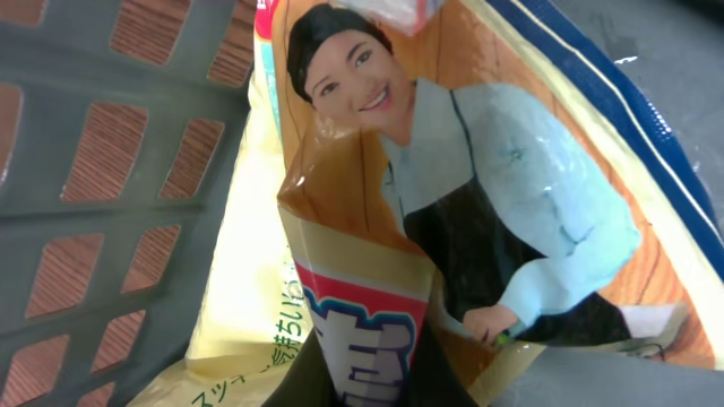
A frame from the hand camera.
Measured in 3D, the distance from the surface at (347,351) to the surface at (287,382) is 11 mm.
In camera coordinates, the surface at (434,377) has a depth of 63 mm.
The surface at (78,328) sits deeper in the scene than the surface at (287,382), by 47 mm.
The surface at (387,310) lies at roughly 67 mm from the camera.
